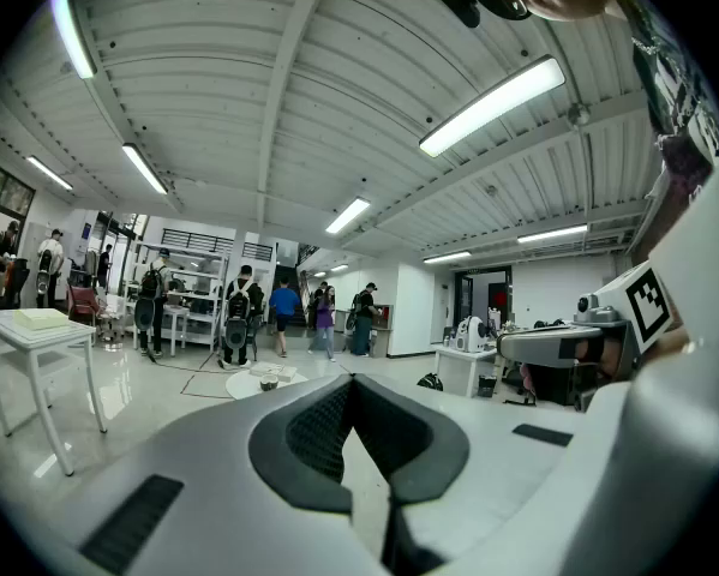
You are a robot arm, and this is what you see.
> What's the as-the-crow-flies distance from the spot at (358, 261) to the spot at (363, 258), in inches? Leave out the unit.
10.3
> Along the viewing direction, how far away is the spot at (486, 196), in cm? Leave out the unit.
220.2
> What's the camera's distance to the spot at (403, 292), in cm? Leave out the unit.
455.0
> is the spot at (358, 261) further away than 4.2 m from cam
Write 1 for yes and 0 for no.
1
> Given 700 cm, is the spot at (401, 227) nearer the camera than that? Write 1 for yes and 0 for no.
1
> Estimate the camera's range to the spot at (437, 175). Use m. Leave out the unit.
2.025
